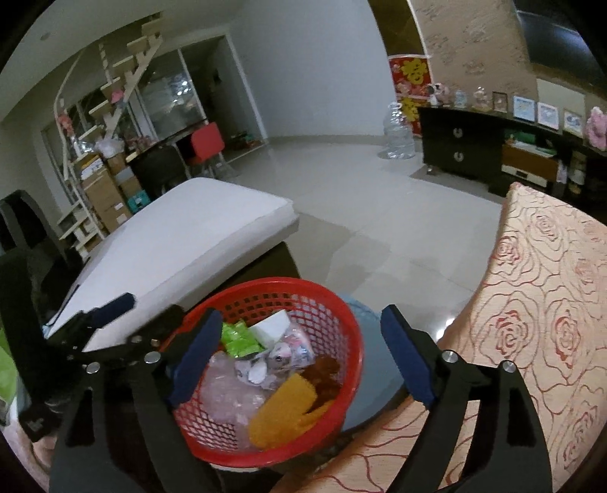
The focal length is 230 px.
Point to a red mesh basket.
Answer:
(330, 300)

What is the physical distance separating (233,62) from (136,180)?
244.5 cm

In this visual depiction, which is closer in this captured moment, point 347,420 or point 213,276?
point 347,420

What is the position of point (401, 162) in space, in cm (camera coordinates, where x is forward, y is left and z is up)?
(150.9, -72.7, 63.4)

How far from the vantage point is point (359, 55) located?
4.678 ft

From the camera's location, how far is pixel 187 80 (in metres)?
2.43

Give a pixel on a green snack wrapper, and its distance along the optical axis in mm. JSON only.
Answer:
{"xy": [239, 338], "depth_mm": 245}

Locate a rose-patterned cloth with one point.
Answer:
(546, 311)

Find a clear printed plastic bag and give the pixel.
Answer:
[281, 357]

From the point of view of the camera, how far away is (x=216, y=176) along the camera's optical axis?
8.534 feet

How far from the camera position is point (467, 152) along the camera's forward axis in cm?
95.9

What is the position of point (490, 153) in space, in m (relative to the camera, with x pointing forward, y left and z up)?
(0.852, -0.995, 0.510)

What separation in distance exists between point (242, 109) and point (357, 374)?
4139 millimetres

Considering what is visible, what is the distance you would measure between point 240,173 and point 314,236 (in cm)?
179.5

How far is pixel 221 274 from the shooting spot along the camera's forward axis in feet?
1.53

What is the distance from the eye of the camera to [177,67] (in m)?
2.22

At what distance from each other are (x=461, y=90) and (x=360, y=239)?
107.4cm

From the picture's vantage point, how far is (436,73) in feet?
3.50

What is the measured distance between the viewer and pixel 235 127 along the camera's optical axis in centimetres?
389.1

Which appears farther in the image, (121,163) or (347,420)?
(121,163)

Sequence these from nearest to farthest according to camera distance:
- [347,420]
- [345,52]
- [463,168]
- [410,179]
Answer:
[347,420]
[463,168]
[410,179]
[345,52]
